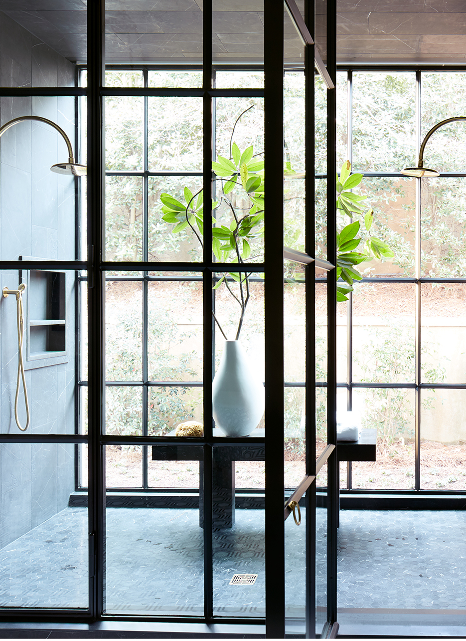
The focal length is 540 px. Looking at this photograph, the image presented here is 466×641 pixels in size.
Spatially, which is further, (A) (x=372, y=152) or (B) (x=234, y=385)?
(A) (x=372, y=152)

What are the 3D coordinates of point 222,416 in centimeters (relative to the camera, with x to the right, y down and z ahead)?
(-4, 36, 204)

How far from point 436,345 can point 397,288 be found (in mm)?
477

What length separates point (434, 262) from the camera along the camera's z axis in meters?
3.51

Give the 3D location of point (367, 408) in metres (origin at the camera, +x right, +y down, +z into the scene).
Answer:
(0.88, 0.57, 3.52)

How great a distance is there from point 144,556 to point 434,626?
1125 mm

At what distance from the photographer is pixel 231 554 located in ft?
7.30

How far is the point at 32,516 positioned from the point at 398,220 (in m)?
2.70

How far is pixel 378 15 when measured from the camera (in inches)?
108

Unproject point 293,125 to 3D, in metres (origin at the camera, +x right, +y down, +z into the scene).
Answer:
(0.14, -0.45, 1.24)

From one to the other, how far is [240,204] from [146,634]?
1670 millimetres

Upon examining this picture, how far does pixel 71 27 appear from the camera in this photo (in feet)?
8.25

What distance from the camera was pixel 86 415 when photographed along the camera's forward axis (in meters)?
2.34

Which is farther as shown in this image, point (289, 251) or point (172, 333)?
point (172, 333)

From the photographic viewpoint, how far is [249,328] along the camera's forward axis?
2.45 meters

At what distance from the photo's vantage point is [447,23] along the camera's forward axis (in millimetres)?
2795

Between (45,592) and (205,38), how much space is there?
2202mm

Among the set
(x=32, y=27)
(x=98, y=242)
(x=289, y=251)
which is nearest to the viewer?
(x=289, y=251)

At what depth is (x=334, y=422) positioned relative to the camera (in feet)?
5.79

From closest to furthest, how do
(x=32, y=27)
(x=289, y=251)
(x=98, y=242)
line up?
(x=289, y=251), (x=98, y=242), (x=32, y=27)

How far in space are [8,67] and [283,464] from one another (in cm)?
230

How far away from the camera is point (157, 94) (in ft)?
6.66
